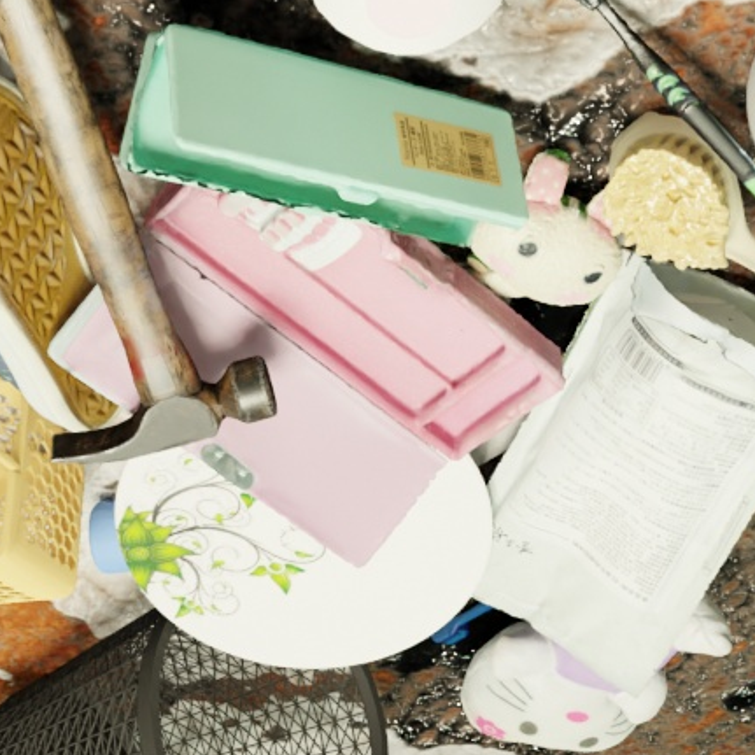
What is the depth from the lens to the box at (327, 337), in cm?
86.7
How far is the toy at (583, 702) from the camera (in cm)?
110.0
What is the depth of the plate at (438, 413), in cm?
94.6
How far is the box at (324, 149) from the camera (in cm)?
73.8
